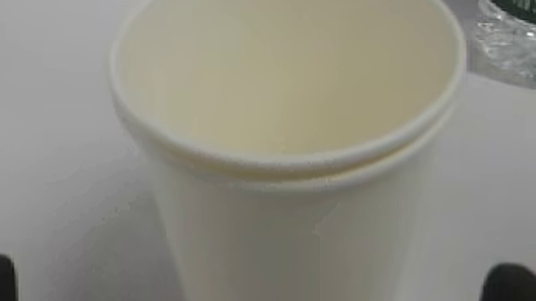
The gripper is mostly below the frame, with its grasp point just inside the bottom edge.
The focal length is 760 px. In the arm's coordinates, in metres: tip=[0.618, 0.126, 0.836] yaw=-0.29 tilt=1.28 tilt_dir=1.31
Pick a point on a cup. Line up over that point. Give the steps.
Cup: at (288, 167)
Spot straight below the gripper: below the image
Error right in the image ≈ 0.007 m
Error up in the image ≈ 0.017 m
Image right, in the arm's axes = (cos(yaw), sin(yaw)) = (cos(-0.29), sin(-0.29)) = (0.958, -0.286)
Image up, in the arm's axes = (-sin(yaw), cos(yaw)) = (0.286, 0.958)
Move = error right * image right + error up * image up = 0.007 * (0.958, -0.286) + 0.017 * (0.286, 0.958) = (0.012, 0.014) m
Goal = tip + move = (0.618, 0.126) + (0.012, 0.014) = (0.630, 0.140) m
Distance to move = sqrt(0.012^2 + 0.014^2) = 0.018 m
Lined up before moving (within 0.02 m)? 0.018 < 0.02, so yes
